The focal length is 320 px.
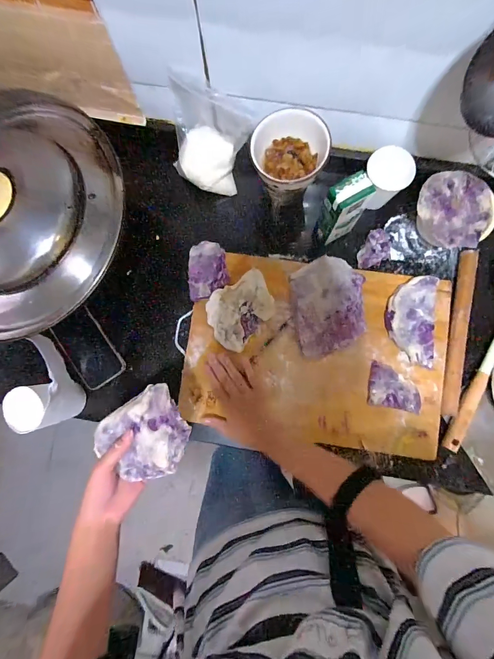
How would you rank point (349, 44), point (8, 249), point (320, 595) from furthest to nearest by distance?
point (349, 44) → point (8, 249) → point (320, 595)

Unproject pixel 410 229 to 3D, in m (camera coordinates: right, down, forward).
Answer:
(0.294, -0.180, 0.571)

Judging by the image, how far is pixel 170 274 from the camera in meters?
0.618

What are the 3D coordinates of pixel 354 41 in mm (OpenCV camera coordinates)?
(183, -490, 539)

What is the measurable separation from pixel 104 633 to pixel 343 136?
76.5 centimetres

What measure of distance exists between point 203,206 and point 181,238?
73 mm

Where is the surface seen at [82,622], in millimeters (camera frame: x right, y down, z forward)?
(-173, 308, 332)

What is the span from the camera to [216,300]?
53.9 cm

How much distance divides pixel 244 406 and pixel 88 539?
0.264m

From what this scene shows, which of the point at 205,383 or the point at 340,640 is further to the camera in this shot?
the point at 205,383

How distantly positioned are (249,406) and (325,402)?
12.7 centimetres

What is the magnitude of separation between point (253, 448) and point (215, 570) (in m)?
0.163

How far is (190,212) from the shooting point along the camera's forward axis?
605 millimetres

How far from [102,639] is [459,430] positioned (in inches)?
21.97

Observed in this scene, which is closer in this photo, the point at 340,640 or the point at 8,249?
the point at 340,640

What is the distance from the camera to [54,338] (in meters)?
0.530

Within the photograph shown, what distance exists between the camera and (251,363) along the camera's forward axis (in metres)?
0.530

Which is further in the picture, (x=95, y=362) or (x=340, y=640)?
(x=95, y=362)

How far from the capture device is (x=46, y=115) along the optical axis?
0.407 meters

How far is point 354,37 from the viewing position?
21.07 inches

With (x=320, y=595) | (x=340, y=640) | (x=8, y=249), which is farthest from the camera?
(x=8, y=249)

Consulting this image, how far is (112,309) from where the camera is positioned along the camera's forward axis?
1.832 feet

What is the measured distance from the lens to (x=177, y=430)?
398mm
